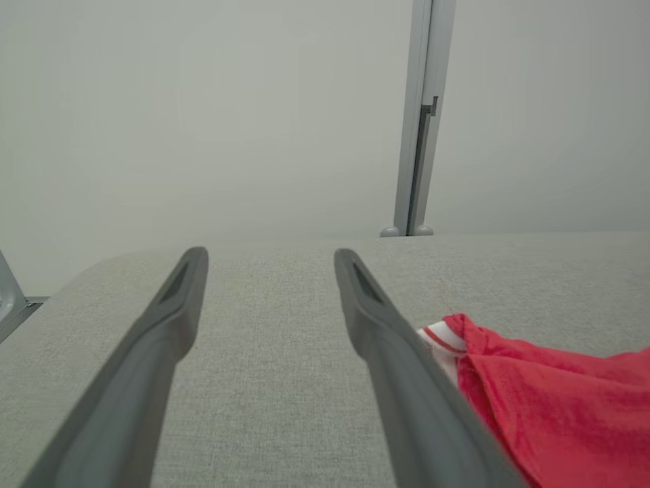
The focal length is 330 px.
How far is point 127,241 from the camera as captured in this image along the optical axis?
2.415 ft

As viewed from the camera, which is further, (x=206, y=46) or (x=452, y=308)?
(x=206, y=46)

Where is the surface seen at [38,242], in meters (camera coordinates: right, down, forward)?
(-0.707, -0.003, 0.727)

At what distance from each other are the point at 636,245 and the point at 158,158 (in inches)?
30.06

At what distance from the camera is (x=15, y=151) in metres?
0.616

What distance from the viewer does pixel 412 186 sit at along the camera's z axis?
0.721m

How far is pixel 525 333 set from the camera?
28.1cm

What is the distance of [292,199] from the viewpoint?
70.4cm

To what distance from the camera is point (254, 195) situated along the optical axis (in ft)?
2.281

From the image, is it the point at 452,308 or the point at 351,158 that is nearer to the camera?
the point at 452,308

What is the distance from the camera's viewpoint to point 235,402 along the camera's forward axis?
22.7cm

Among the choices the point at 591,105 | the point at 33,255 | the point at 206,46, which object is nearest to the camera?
the point at 206,46

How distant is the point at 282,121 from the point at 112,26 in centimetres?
34.5

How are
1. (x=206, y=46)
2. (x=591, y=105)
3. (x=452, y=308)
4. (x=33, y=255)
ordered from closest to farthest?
(x=452, y=308) → (x=206, y=46) → (x=591, y=105) → (x=33, y=255)

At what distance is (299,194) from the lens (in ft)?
2.297

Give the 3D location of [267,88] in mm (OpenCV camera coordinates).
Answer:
(-105, -288, 594)

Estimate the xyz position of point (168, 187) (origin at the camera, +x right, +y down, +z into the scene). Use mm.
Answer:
(-338, -123, 677)

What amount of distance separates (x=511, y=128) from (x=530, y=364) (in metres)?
0.590

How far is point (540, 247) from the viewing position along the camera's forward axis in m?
0.412

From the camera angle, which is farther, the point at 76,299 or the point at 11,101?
the point at 11,101

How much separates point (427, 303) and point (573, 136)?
573 millimetres

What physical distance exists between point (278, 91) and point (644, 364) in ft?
1.946

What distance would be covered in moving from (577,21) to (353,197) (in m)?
0.473
